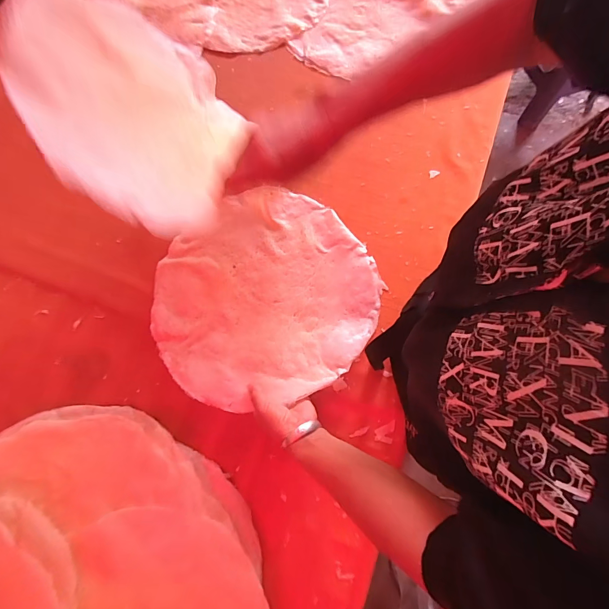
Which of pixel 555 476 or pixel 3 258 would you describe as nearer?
pixel 555 476

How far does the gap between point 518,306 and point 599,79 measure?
0.660ft

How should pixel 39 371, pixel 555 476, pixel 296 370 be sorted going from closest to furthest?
1. pixel 555 476
2. pixel 296 370
3. pixel 39 371

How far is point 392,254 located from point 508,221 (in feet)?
0.990

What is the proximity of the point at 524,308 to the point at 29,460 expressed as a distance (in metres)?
0.652

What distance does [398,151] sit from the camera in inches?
23.58

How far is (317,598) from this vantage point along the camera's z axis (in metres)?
0.498

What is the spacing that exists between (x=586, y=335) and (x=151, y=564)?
0.567m

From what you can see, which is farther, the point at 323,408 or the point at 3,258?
the point at 3,258

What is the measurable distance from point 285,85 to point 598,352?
2.189 feet

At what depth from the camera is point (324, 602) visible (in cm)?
49.7

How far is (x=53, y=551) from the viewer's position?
1.611 ft

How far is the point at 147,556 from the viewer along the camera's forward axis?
0.496 m

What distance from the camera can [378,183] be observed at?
60.1 cm

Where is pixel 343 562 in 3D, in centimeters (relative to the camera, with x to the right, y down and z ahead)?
(5.8, 36.0, 50.9)

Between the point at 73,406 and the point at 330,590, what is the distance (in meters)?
0.457

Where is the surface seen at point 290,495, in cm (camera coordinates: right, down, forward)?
(-1.7, 27.4, 52.9)

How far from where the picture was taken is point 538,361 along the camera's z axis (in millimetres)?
214

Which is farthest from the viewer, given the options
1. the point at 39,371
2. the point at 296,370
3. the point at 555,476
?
the point at 39,371

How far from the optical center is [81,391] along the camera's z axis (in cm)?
58.1

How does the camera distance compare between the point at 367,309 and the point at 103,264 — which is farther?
the point at 103,264

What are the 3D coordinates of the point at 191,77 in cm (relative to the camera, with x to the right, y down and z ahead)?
(-16.4, -33.6, 53.7)

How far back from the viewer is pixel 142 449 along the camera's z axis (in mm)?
541
